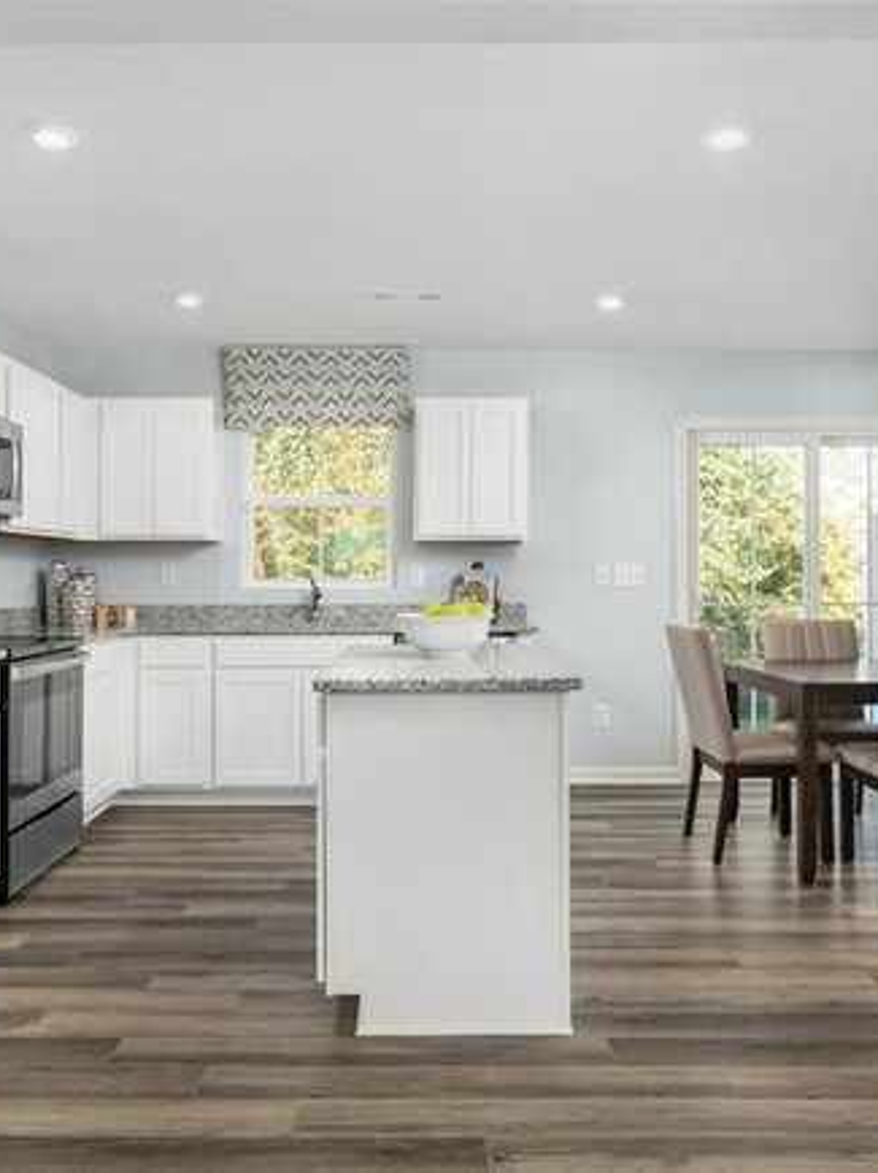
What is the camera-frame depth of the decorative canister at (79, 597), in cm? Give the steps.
Edges: (82, 567), (76, 634)
Physical span across the line of sight ≈ 35.1 cm
Span in pixels = √((82 - 76)² + (634 - 567)²) = 67 px
Focal length ≈ 1040 px
Distance = focal length · physical span / span in pixels = 1040 · 35.1 / 67 = 544.8 cm
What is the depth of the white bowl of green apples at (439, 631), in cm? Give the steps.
Edges: (400, 628), (490, 628)
Physical span across the line of sight ≈ 26.2 cm
Span in pixels = 490 - 400 = 90 px
Distance = focal length · physical span / span in pixels = 1040 · 26.2 / 90 = 302.8 cm
